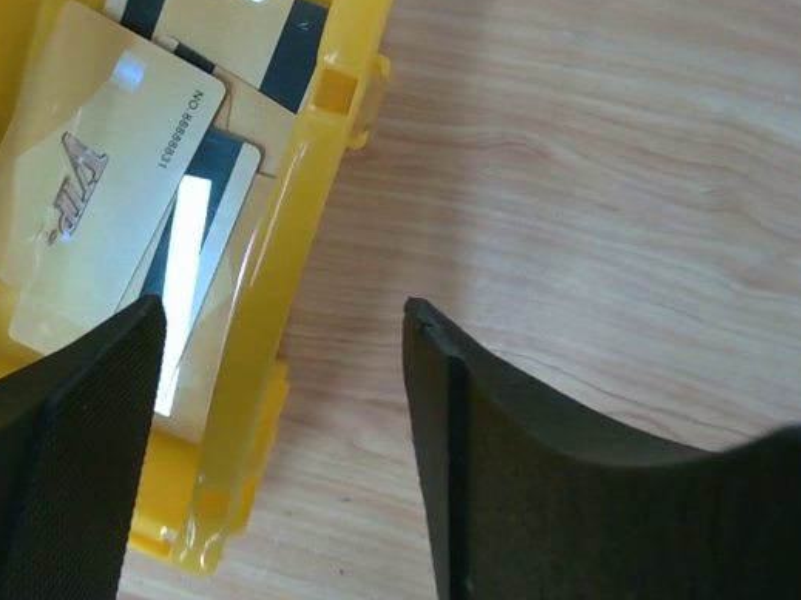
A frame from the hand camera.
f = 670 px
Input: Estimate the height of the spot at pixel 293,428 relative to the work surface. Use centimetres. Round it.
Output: 0
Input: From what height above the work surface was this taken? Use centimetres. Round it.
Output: 20
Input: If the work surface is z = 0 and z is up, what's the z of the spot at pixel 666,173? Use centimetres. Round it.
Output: 0
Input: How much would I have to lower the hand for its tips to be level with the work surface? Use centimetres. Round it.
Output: 6
